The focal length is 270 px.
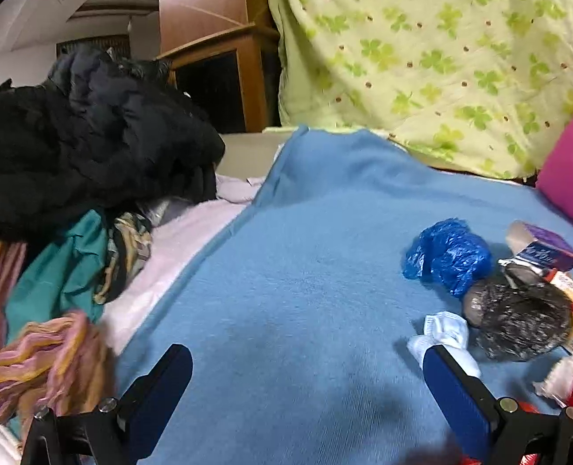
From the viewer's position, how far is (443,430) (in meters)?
0.127

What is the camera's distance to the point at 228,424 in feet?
0.523

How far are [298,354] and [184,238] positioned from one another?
0.294 metres

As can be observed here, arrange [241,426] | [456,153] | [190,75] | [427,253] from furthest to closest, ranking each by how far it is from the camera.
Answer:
[190,75], [456,153], [427,253], [241,426]

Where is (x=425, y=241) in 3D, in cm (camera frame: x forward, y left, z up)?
(27.0, -15.1, -0.6)

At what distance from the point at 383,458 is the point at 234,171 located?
0.613 metres

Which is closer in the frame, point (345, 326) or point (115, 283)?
point (345, 326)

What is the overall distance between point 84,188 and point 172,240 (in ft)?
0.585

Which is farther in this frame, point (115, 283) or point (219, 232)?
point (219, 232)

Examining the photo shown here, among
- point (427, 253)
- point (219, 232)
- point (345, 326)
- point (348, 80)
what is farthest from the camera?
point (348, 80)

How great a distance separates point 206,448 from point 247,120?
0.902 metres

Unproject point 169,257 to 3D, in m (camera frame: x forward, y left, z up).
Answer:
(0.380, 0.176, -0.033)

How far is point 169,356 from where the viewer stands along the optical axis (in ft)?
0.286

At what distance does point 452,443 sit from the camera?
0.384ft

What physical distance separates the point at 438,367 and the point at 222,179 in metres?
0.603

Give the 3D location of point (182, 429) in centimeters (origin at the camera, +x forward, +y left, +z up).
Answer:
(15.5, 8.3, -14.5)

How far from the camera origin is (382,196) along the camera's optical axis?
1.543 feet

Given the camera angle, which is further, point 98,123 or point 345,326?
point 98,123

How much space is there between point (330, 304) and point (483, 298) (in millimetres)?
148

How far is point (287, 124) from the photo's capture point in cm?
97.3

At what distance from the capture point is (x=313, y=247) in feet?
1.140

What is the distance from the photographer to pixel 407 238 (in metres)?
0.342

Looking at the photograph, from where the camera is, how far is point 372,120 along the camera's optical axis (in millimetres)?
754
